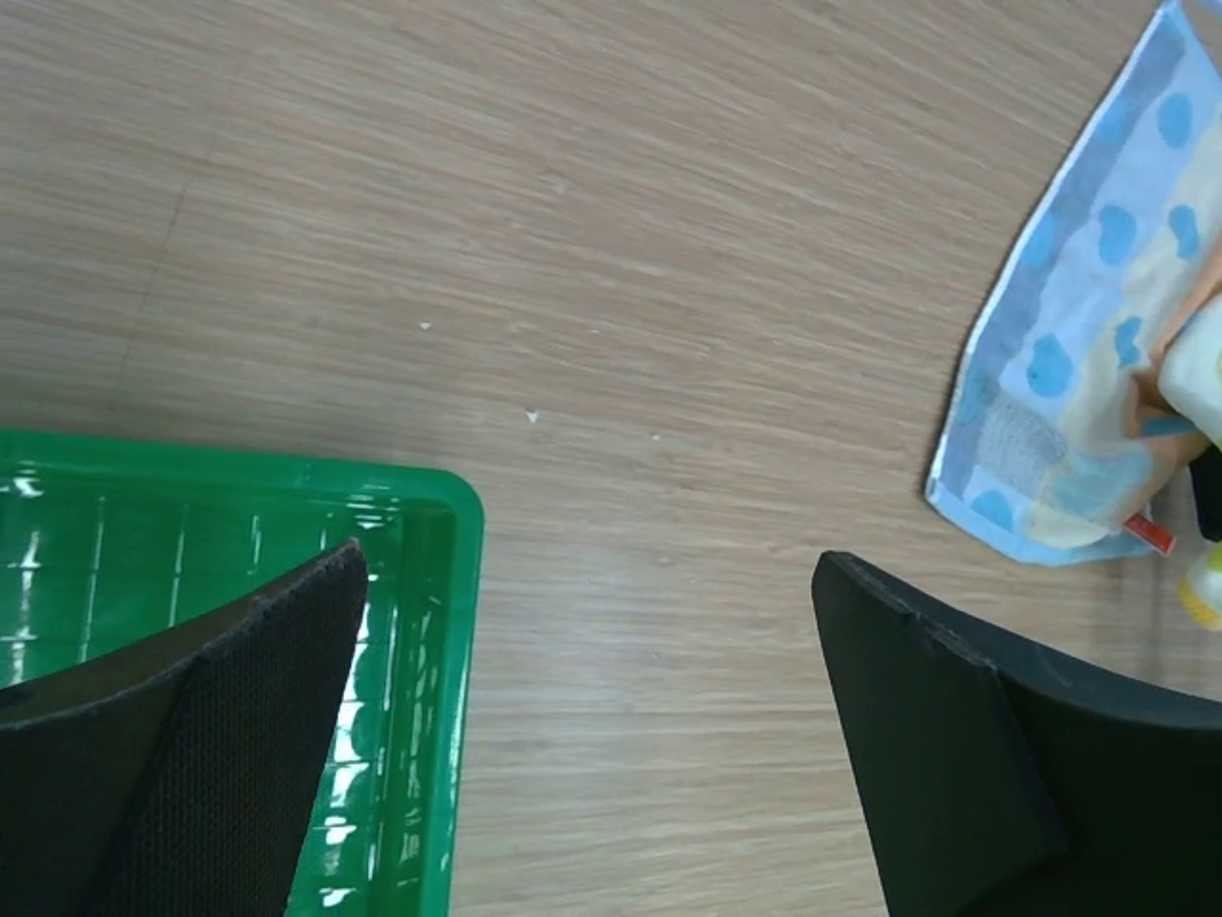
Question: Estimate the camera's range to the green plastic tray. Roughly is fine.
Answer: 0.28 m

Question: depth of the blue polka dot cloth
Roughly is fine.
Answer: 0.50 m

